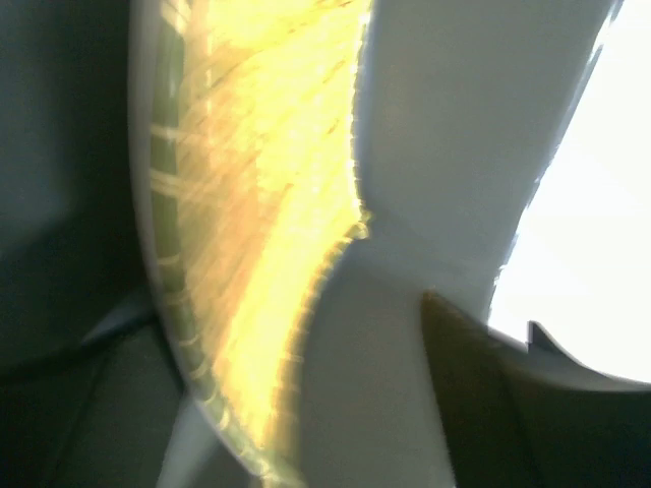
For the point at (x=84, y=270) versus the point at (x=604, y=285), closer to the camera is the point at (x=84, y=270).
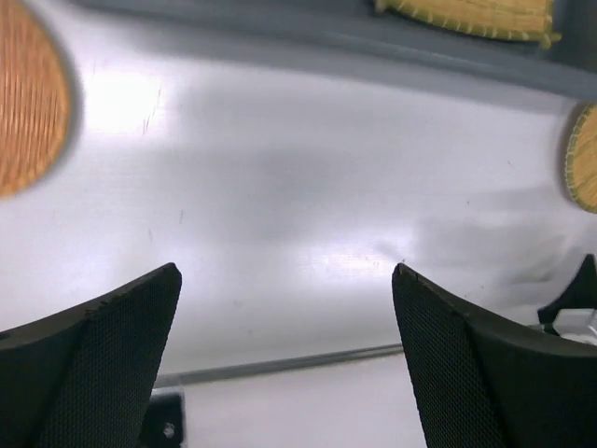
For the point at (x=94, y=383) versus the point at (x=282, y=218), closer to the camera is the point at (x=94, y=383).
